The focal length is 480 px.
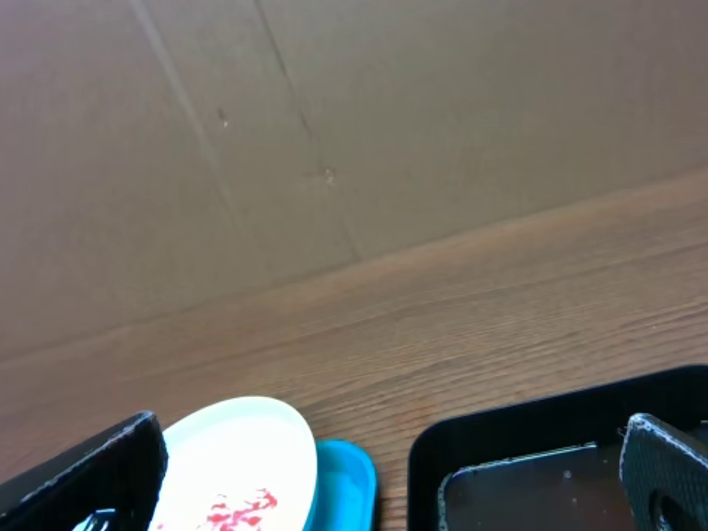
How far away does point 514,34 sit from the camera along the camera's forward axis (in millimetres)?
513

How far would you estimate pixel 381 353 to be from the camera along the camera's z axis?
0.452 metres

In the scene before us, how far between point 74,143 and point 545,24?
2.013 ft

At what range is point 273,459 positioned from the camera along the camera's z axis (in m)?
0.350

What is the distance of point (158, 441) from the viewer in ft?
0.319

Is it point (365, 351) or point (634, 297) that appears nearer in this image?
point (634, 297)

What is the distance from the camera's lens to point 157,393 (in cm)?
55.0

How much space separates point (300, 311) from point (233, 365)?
0.329 feet

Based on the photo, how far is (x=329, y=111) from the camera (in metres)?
0.588

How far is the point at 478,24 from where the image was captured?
51.5 centimetres

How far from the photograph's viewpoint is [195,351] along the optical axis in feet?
1.993

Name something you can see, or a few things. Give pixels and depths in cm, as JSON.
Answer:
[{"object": "blue plate", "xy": [348, 490], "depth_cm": 31.6}]

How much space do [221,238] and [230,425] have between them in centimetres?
35.8

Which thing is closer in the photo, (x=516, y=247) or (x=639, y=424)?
(x=639, y=424)

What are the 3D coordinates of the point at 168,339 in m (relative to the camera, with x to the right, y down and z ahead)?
(-0.251, 0.102, 0.672)

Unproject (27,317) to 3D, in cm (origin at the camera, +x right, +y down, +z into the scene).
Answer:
(-53.6, 8.6, 82.6)

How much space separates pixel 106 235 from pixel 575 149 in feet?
2.148

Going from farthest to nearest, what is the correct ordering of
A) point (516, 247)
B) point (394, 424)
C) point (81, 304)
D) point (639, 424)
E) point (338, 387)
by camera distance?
point (81, 304) > point (516, 247) > point (338, 387) > point (394, 424) > point (639, 424)
